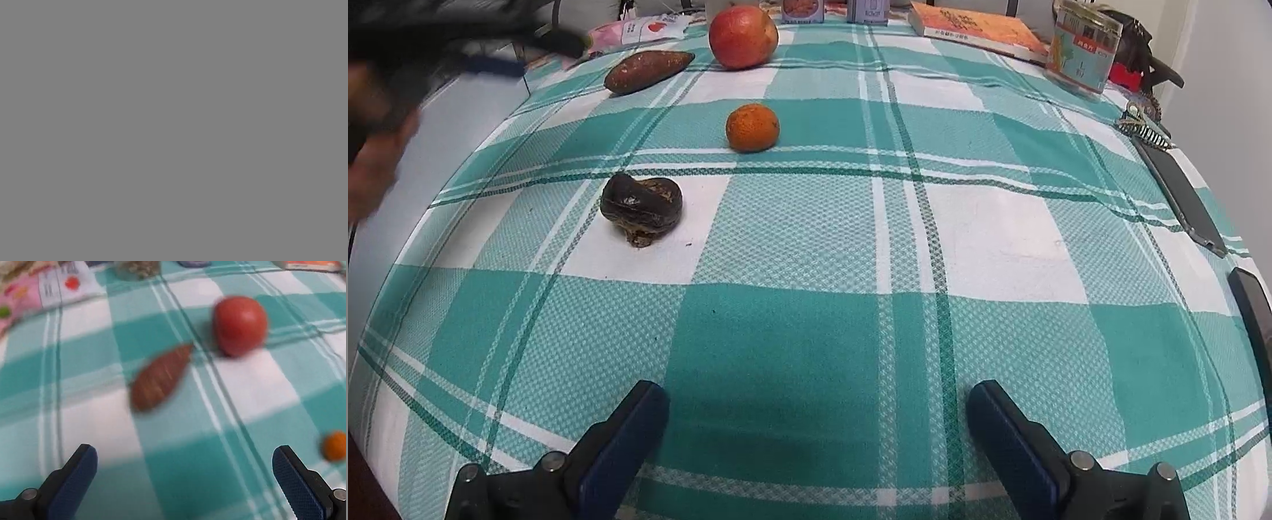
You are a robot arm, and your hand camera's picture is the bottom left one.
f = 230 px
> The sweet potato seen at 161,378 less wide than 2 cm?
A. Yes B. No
B
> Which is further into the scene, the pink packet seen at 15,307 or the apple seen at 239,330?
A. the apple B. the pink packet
B
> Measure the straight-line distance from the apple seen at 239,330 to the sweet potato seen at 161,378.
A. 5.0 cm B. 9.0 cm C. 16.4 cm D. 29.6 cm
B
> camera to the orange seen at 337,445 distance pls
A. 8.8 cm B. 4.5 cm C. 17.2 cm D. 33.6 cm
C
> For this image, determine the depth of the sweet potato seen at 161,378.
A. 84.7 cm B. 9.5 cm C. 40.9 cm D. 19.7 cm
D
